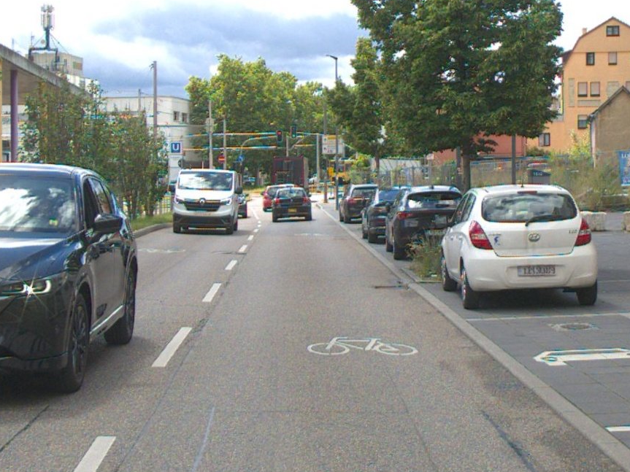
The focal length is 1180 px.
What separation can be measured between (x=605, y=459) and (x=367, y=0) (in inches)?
555

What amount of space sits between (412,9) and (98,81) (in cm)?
1317

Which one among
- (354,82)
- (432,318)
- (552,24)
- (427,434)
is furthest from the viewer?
(354,82)

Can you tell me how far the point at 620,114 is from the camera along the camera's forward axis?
238ft

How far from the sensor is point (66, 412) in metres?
8.15

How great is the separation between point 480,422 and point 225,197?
2877cm

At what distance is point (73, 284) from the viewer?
8.81 m

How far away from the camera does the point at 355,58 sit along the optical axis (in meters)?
38.8

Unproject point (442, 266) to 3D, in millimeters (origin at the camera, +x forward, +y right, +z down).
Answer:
(19854, 2146, 496)

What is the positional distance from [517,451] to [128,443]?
2.34 metres

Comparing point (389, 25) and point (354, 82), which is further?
point (354, 82)

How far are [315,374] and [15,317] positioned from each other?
2583mm

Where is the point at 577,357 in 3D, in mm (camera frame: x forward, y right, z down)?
(10661, 2376, 1045)

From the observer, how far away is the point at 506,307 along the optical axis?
14.9 metres

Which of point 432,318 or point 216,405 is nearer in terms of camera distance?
point 216,405

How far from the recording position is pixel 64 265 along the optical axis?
28.8 feet

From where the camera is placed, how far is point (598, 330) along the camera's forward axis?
40.5ft

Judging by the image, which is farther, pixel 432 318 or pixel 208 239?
pixel 208 239

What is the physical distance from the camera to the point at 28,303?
27.8ft

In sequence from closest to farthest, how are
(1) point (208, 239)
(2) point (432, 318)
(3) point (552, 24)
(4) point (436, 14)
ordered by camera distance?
(2) point (432, 318)
(4) point (436, 14)
(3) point (552, 24)
(1) point (208, 239)

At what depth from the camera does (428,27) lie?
62.8 ft

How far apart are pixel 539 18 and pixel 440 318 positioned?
6659 millimetres

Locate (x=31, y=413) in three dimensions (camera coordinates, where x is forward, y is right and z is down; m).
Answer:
(8.22, -1.95, 1.16)
